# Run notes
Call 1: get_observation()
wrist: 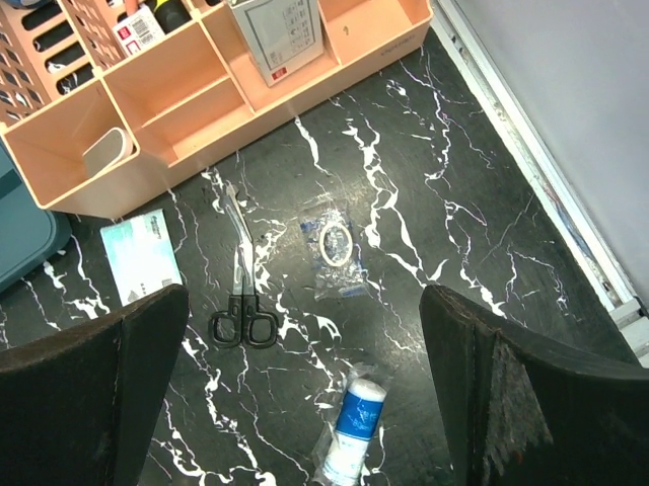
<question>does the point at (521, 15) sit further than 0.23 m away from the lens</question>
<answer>Yep.</answer>
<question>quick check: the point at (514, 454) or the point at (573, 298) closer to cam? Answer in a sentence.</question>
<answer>For the point at (514, 454) versus the point at (573, 298), closer to the camera is the point at (514, 454).</answer>
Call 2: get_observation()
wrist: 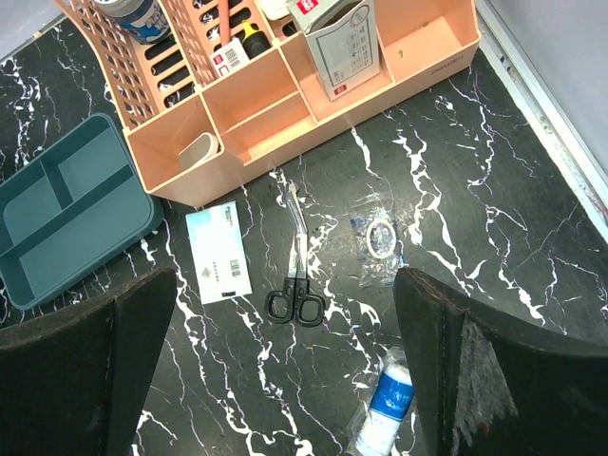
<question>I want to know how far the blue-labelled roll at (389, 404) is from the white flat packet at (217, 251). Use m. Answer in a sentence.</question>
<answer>As the crow flies, the blue-labelled roll at (389, 404) to the white flat packet at (217, 251) is 0.227 m.</answer>
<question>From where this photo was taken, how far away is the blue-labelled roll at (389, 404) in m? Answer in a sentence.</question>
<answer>The estimated depth of the blue-labelled roll at (389, 404) from the camera is 0.323 m.</answer>
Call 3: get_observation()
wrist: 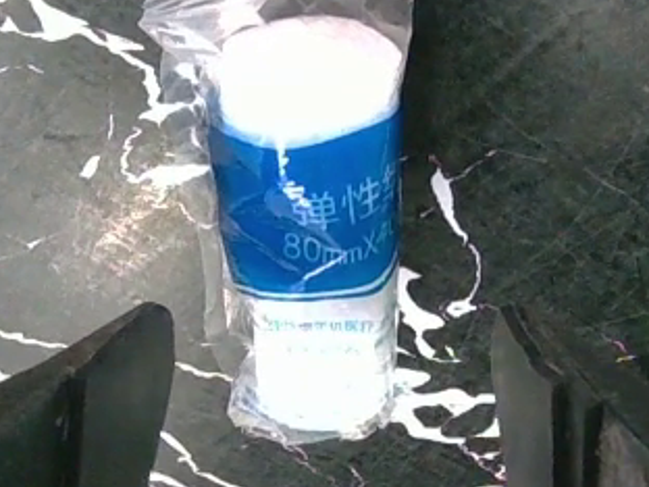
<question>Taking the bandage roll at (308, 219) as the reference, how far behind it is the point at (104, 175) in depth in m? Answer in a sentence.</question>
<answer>Depth-wise, the point at (104, 175) exceeds the bandage roll at (308, 219) by 0.035 m.</answer>
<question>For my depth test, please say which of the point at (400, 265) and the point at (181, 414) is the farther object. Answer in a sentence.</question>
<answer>In terms of distance to the camera, between the point at (400, 265) and the point at (181, 414) the larger belongs to the point at (181, 414).</answer>
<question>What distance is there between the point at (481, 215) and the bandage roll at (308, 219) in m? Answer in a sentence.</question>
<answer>Measured in 3D, the distance from the point at (481, 215) to the bandage roll at (308, 219) is 0.053 m.</answer>
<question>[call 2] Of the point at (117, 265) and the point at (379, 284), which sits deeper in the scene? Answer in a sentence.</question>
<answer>For the point at (117, 265) versus the point at (379, 284), the deeper object is the point at (117, 265).</answer>
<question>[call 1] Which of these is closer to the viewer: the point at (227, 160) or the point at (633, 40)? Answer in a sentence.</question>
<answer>Of the point at (633, 40) and the point at (227, 160), the one nearer the lens is the point at (633, 40).</answer>
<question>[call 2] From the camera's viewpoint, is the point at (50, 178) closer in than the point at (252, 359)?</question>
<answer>Nope.</answer>
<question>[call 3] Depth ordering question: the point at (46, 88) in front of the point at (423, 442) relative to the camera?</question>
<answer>Yep.</answer>
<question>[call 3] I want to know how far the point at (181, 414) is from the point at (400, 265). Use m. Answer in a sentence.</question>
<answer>Between the point at (181, 414) and the point at (400, 265), the distance is 0.075 m.</answer>
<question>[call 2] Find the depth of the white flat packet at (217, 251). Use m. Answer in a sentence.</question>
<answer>The camera is separated from the white flat packet at (217, 251) by 0.404 m.</answer>
